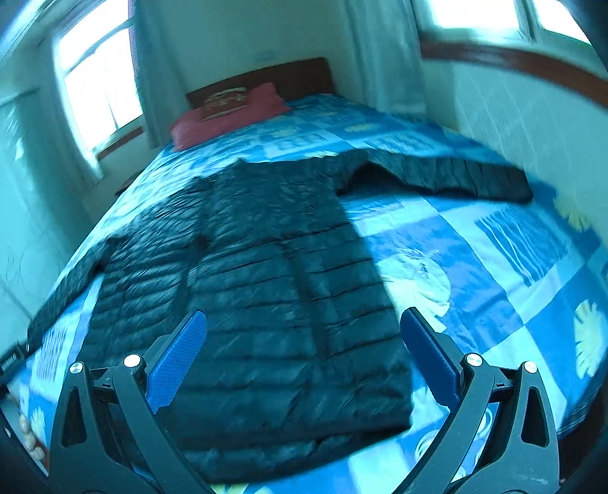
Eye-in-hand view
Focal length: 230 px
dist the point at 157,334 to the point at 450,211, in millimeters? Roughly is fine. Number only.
462
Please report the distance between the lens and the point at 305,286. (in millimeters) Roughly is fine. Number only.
275
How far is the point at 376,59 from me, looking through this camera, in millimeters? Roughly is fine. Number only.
581
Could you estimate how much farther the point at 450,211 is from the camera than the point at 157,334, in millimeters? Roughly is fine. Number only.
96
